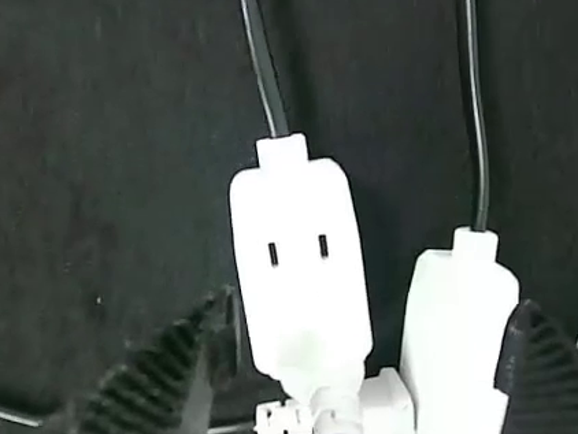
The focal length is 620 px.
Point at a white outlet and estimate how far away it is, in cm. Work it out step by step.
Position in the image: (299, 269)
Edges: (280, 137), (319, 388)
Span in the image = √((319 - 280)² + (388 - 137)²) = 254 px
Actual span ≈ 5.8 cm
Depth = focal length · actual span / span in the image = 620 · 5.8 / 254 = 14.2 cm
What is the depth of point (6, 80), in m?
0.154
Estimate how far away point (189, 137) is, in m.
0.159
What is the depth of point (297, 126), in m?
0.161
